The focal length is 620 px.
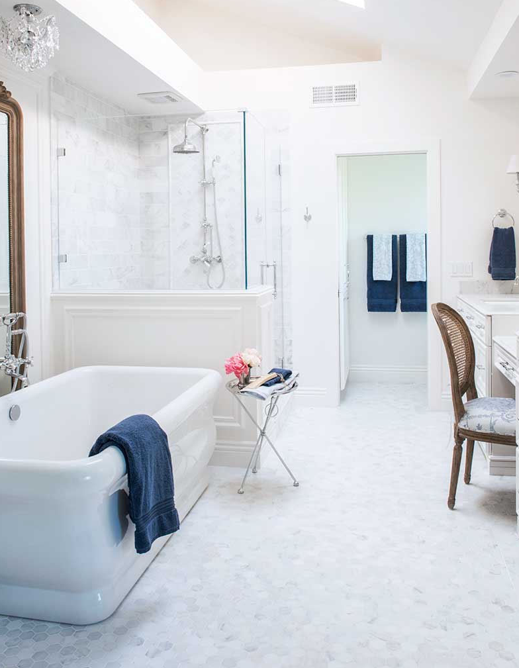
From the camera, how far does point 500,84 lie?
4.00m

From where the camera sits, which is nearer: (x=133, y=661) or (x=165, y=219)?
(x=133, y=661)

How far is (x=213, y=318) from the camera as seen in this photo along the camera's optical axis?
3.48 meters

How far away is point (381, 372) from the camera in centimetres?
588

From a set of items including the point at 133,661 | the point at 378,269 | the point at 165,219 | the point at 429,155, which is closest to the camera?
the point at 133,661

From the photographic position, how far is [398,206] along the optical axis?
5660 mm

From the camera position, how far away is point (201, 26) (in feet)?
16.1

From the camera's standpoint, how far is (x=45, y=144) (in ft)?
11.3

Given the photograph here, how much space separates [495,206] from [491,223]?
0.12m

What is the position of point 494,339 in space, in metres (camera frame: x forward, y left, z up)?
(3.02, -1.14, -0.03)

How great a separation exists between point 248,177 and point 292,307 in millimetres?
1502

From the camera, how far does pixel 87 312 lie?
3618 millimetres

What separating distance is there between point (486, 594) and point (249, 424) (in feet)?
5.34

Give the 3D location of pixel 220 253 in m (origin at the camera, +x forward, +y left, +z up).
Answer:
(3.52, 0.22, 0.46)

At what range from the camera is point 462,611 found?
79.4 inches

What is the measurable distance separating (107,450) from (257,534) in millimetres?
952

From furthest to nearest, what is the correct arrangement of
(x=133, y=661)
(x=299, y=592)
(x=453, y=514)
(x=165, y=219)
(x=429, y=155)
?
(x=429, y=155) → (x=165, y=219) → (x=453, y=514) → (x=299, y=592) → (x=133, y=661)

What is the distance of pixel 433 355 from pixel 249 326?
1847 millimetres

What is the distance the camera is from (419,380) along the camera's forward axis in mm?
5796

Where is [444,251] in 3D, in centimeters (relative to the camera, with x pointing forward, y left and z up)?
(459, -137, 61)

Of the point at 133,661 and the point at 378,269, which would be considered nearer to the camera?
the point at 133,661

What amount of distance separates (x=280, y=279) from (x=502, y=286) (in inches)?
64.0

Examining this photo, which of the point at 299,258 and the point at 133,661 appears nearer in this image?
the point at 133,661
